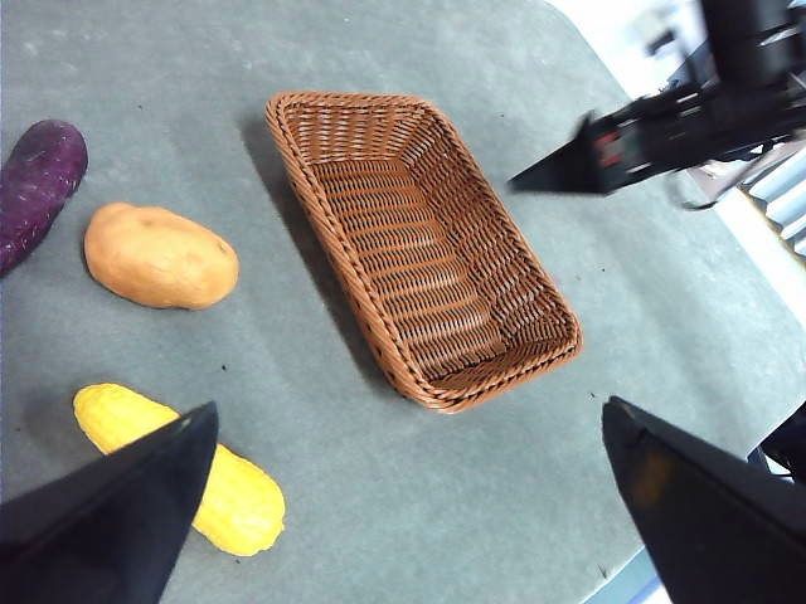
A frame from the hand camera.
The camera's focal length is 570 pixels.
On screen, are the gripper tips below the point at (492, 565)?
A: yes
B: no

B: no

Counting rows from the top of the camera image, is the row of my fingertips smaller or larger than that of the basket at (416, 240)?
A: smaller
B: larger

B: larger

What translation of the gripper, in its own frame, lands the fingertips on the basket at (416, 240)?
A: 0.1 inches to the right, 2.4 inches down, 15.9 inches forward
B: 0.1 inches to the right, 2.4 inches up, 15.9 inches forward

A: 0.1 inches to the right, 2.4 inches down, 15.9 inches forward

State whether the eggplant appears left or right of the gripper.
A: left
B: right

A: left

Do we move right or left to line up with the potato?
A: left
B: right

A: left

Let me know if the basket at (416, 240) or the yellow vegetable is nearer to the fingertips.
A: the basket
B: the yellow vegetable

B: the yellow vegetable

